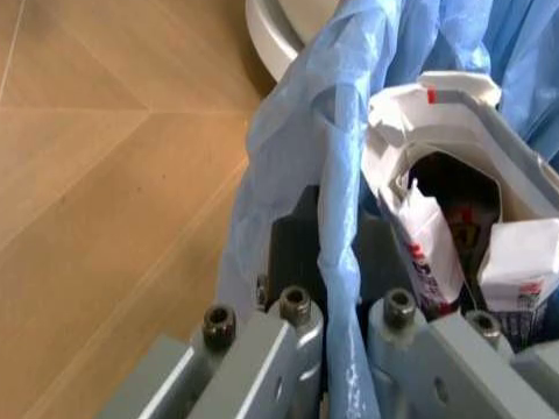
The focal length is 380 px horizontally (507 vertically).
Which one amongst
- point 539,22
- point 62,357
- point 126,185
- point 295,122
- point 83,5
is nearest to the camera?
point 295,122

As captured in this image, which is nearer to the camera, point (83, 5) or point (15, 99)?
point (15, 99)

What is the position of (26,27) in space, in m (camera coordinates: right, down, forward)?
(-0.389, -0.210, 0.591)

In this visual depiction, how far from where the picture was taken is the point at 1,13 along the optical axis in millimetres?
595

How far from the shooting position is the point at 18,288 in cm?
43.0

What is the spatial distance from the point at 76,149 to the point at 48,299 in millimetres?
162

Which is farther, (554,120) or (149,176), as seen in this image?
(149,176)

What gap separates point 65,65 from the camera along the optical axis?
22.56 inches

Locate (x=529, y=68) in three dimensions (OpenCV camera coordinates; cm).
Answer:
(12.2, -5.2, 17.9)

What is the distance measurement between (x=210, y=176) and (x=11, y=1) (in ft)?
1.293

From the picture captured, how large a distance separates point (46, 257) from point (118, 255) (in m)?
0.078

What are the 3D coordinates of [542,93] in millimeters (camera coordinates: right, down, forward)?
(131, -43, 182)

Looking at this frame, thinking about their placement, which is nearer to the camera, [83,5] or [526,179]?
[526,179]

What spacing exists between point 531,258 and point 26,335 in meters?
0.466

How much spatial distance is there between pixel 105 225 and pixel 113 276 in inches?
2.16

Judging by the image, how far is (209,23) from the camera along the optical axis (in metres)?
0.667

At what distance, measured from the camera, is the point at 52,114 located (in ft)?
1.749

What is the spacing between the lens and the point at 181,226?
1.627 feet

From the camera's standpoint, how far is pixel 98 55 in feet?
1.945

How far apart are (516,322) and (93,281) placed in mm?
436

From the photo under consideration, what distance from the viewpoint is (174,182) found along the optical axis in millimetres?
521

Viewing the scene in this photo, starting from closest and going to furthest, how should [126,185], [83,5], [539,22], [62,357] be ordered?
[539,22], [62,357], [126,185], [83,5]

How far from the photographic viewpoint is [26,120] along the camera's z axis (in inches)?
20.56
